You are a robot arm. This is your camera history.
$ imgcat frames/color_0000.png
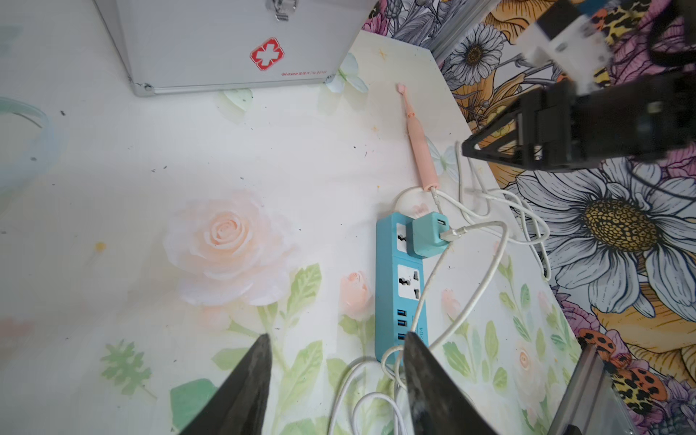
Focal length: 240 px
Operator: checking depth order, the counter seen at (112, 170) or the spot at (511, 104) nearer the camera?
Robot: counter seen at (112, 170)
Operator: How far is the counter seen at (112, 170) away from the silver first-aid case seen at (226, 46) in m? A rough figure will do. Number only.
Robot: 0.15
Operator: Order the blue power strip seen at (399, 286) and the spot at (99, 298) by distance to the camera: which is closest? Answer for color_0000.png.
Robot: spot at (99, 298)
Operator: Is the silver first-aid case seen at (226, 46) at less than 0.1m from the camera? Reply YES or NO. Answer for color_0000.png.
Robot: NO.
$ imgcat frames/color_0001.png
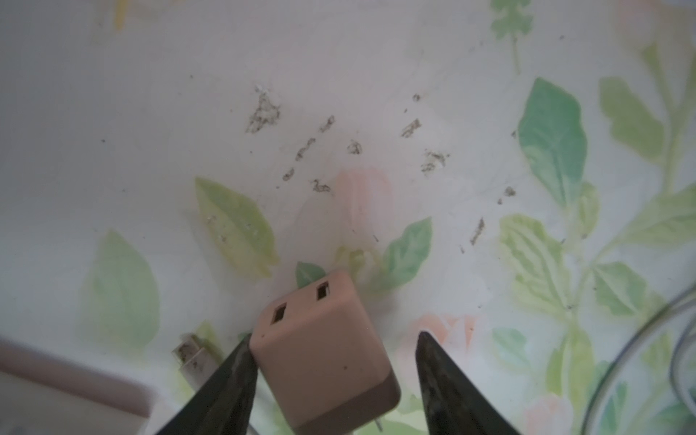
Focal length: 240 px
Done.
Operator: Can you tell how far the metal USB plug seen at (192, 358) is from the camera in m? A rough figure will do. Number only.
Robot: 0.10
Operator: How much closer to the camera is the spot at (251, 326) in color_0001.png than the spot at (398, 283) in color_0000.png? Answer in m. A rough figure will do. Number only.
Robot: 0.17
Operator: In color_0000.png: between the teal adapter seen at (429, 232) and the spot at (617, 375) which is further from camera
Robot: spot at (617, 375)
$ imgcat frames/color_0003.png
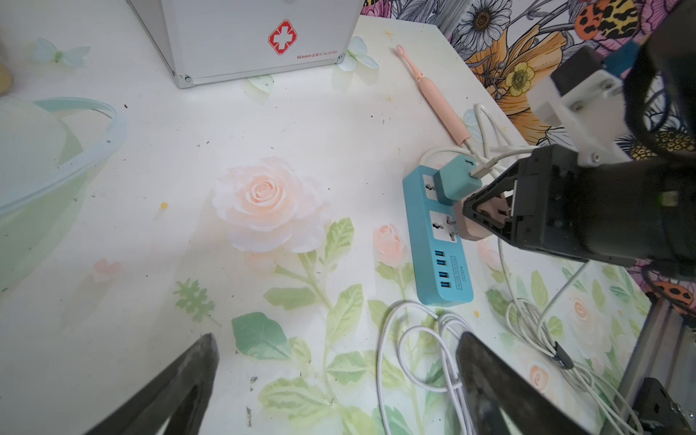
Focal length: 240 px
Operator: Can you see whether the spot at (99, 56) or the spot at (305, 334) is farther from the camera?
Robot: spot at (99, 56)
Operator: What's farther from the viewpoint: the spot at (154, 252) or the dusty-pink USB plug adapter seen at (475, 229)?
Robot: dusty-pink USB plug adapter seen at (475, 229)
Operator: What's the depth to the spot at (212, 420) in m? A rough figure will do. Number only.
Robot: 0.17
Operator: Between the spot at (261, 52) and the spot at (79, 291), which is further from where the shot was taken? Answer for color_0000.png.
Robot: spot at (261, 52)
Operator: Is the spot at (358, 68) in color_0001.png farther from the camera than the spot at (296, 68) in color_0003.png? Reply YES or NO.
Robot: NO.
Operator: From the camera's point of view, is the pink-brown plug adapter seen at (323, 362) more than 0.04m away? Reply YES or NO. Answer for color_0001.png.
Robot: YES.
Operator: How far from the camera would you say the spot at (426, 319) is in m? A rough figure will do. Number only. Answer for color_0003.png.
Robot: 0.27
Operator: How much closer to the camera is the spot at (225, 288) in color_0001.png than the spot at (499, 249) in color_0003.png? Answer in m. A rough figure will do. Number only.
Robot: 0.23
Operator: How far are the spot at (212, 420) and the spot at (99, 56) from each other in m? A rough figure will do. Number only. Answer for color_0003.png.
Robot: 0.35
